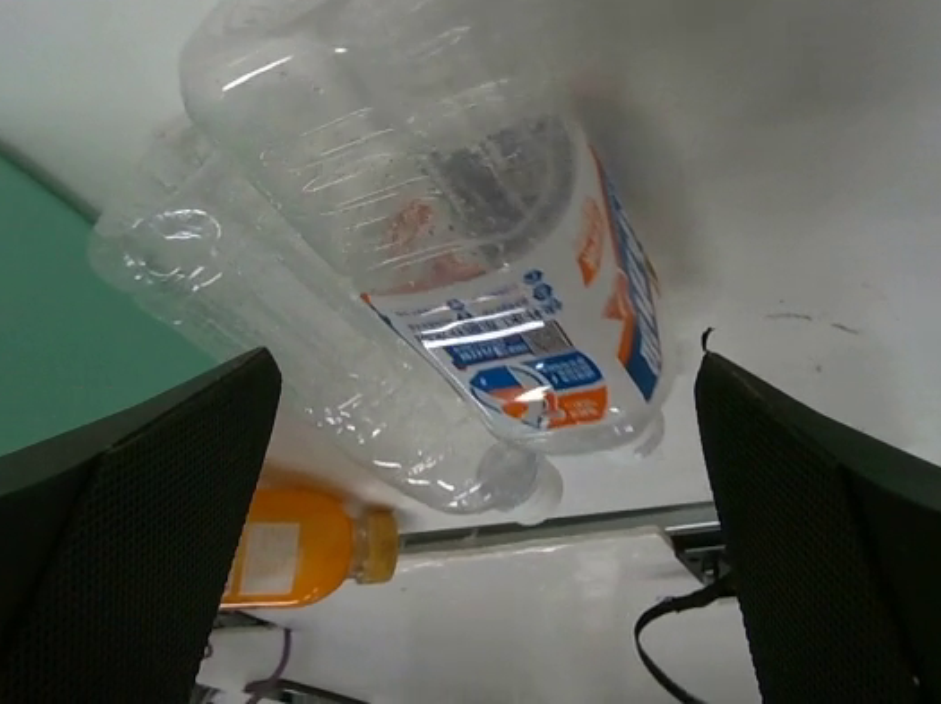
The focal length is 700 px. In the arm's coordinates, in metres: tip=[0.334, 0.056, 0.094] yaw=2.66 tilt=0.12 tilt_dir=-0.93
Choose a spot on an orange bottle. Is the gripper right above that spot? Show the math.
Orange bottle: at (302, 543)
Going straight down, the gripper lands at: (499, 283)
Gap right in the image ≈ -0.115 m
Gap up in the image ≈ -0.254 m
Image right, in the arm's axes = (cos(yaw), sin(yaw)) = (cos(2.66), sin(2.66)) = (-0.886, 0.463)
Image up, in the arm's axes = (-sin(yaw), cos(yaw)) = (-0.463, -0.886)
Move = gap right · image right + gap up · image up = -0.115 · (-0.886, 0.463) + (-0.254) · (-0.463, -0.886) = (0.219, 0.172) m
New position = tip + move = (0.334, 0.056) + (0.219, 0.172) = (0.553, 0.228) m
Length of the move = √(0.219² + 0.172²) = 0.278 m
Lined up (within 0.02 m)? 0.278 ≥ 0.02, so no
